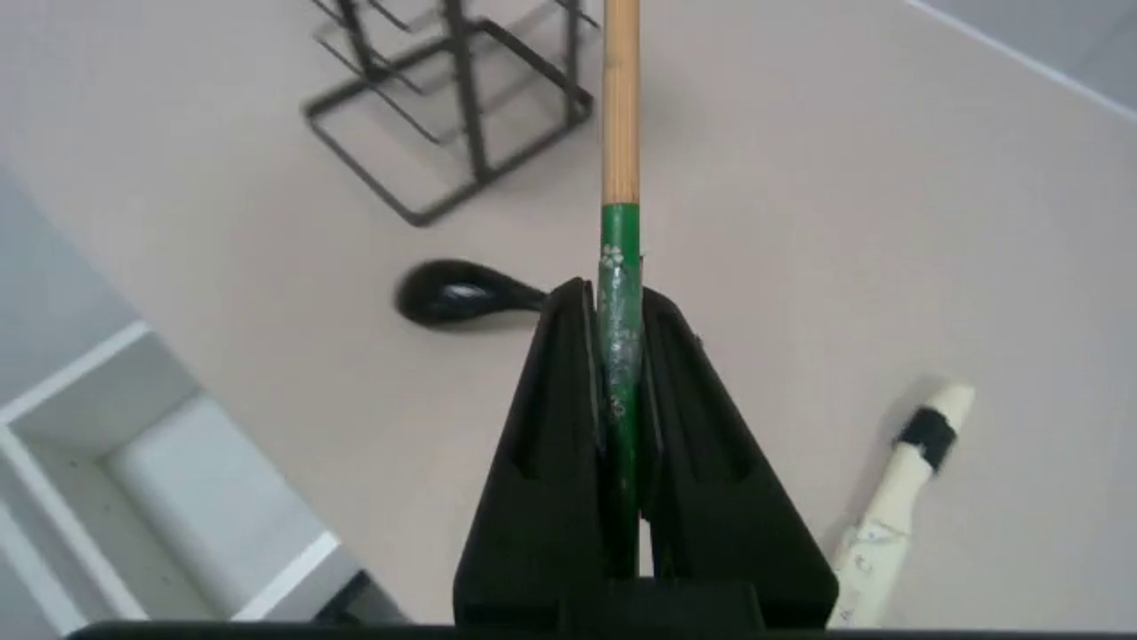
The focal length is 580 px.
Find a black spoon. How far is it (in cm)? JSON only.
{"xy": [452, 290], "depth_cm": 31.0}
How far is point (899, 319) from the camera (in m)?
0.395
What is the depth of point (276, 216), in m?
0.361
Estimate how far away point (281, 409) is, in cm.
29.8
